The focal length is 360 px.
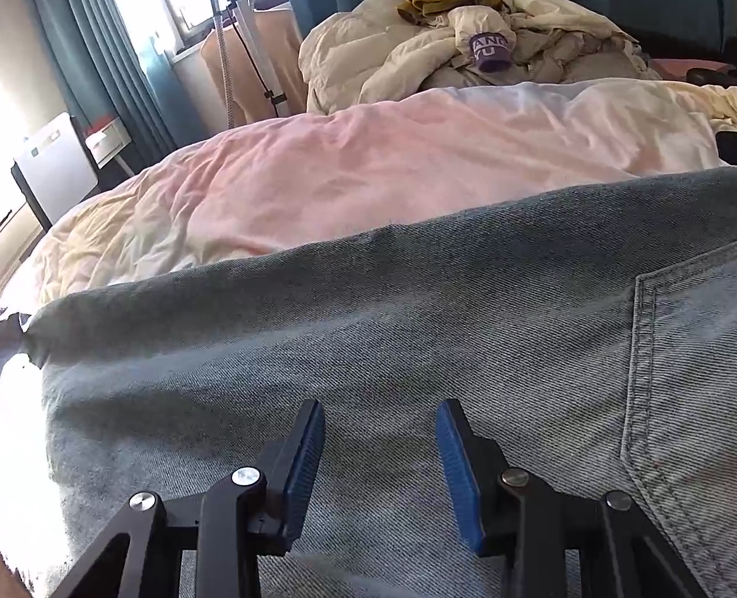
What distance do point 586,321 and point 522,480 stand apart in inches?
3.18

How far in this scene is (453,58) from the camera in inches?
26.18

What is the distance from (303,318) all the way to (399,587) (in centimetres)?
12.5

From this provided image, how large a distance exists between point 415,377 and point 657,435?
0.095m

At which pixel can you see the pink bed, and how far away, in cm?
[369,169], 27.7 cm

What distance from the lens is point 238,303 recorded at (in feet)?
0.610

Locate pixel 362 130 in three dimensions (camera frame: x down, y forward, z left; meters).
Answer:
(-0.159, 0.311, 0.006)

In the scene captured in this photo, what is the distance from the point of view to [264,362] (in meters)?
0.157

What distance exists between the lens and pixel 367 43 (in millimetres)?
740

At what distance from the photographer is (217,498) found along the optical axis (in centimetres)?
6.6

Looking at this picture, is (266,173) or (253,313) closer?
(253,313)

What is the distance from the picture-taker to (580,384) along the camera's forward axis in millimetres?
111

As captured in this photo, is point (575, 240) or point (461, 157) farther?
point (461, 157)

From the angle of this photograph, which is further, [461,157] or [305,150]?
[305,150]

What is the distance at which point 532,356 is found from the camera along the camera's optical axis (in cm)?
12.6

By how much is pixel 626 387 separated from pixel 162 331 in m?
0.234

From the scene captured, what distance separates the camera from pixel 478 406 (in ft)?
0.402

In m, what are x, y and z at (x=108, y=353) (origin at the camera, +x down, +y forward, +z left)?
(0.034, 0.193, 0.175)
